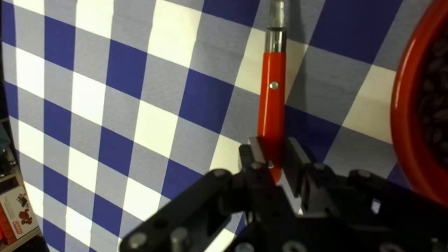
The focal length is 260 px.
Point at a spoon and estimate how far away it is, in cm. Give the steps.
Pixel: (272, 101)
Edge pixels: (260, 90), (285, 91)
Size in pixels = √((285 - 260)² + (91 - 90)²) = 25 px
True size ≈ 1.5 cm
Distance from the camera = focal length × true size / size in pixels = 260 × 1.5 / 25 = 15.6 cm
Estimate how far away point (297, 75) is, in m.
0.181
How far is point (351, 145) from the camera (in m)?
0.181
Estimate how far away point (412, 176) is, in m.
0.124
